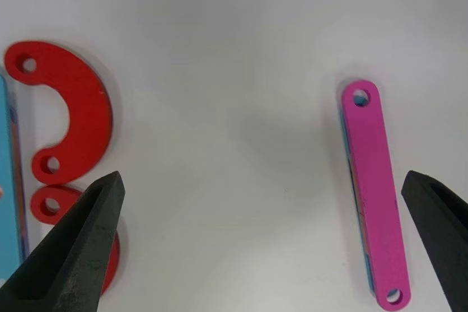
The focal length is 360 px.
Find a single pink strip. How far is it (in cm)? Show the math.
Position in the image: (377, 196)
Edges: (355, 80), (394, 311)
Size in the image = √((394 - 355)² + (311 - 80)²) = 234 px
Real size ≈ 13.1 cm
Depth = focal length × real size / size in the image = 360 × 13.1 / 234 = 20.2 cm
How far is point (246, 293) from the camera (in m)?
0.21
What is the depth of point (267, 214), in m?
0.20
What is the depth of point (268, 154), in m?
0.20
